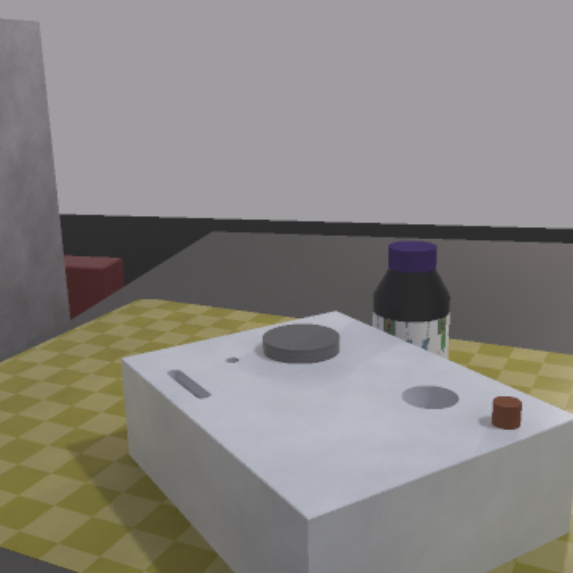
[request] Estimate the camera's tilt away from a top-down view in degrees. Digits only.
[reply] 74
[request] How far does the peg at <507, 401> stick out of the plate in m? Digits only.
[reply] 0.01
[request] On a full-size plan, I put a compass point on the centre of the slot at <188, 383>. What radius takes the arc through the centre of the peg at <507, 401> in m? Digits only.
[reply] 0.16
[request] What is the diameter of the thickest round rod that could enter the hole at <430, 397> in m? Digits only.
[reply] 0.03
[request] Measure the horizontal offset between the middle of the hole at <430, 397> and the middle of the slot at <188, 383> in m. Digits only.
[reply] 0.12
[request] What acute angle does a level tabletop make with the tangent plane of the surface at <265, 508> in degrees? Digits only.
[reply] 90
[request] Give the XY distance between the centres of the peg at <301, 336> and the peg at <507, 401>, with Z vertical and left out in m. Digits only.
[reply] 0.13
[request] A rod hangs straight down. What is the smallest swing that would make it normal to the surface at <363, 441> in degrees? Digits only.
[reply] 0
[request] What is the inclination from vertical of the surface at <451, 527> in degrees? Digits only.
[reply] 0
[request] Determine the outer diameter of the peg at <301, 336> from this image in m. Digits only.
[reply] 0.04
